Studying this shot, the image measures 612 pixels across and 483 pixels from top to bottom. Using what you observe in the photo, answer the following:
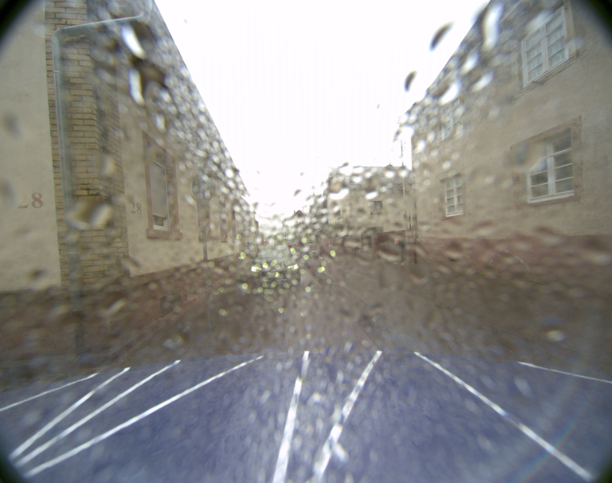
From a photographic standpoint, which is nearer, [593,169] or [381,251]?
[593,169]

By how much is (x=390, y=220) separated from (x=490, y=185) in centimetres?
1515

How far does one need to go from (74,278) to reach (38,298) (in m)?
0.50

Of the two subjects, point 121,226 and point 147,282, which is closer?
point 121,226

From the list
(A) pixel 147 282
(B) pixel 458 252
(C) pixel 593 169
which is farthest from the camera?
(B) pixel 458 252

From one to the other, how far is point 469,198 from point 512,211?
1.45m

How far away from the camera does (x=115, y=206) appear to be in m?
3.33

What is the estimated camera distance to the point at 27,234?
110 inches

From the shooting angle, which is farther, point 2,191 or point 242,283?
point 242,283

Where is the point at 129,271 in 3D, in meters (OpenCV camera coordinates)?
(-2.98, 0.45, 3.59)

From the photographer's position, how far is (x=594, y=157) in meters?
4.27

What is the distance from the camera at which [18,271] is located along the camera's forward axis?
9.08 feet

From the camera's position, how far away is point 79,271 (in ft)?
9.31

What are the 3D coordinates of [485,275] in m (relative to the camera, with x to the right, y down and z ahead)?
(5.58, 0.99, 6.72)

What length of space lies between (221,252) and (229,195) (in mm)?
4368

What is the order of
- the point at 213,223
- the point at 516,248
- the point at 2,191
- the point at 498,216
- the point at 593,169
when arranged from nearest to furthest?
the point at 2,191
the point at 593,169
the point at 516,248
the point at 498,216
the point at 213,223

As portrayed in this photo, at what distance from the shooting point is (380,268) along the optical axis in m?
10.6

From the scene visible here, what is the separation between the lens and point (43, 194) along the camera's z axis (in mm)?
2769

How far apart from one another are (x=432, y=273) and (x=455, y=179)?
362cm

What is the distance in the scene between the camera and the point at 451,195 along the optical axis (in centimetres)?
833

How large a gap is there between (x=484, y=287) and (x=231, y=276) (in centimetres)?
1023

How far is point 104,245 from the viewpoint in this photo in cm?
304

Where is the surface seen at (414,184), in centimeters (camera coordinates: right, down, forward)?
(507, -281, 1010)
